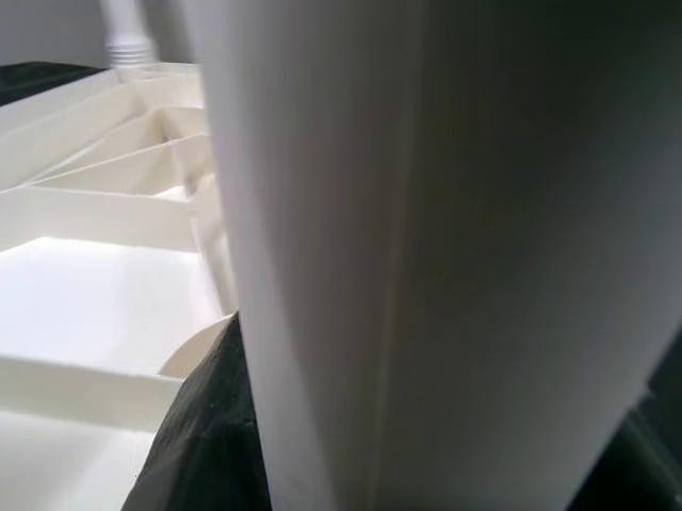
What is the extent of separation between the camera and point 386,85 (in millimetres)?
42

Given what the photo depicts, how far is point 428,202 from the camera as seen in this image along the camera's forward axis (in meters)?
0.046

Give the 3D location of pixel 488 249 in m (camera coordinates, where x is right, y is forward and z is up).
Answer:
(0.016, 0.048, 0.000)

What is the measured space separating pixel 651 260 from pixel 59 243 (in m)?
0.283

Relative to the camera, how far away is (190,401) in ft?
0.204

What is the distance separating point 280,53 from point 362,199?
17 mm

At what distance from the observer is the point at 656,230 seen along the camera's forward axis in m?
0.048

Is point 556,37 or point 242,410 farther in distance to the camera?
point 242,410

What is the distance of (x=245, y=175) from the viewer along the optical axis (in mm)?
52

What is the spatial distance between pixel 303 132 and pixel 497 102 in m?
0.019

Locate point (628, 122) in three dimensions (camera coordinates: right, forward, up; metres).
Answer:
(0.028, 0.042, 0.013)

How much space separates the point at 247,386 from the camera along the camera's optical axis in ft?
0.209

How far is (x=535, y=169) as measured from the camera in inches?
1.73

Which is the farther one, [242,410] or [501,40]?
[242,410]

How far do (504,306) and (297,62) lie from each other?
3.6 cm

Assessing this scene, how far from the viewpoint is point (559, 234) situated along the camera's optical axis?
4.8 centimetres
